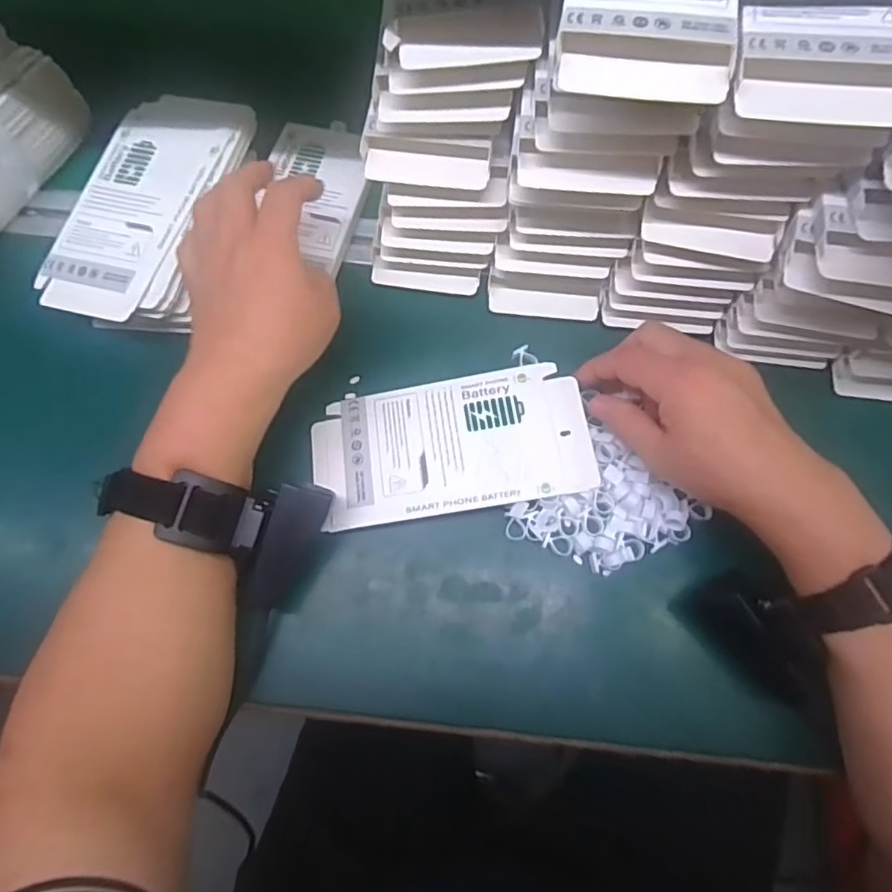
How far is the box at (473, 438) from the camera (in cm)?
35.9
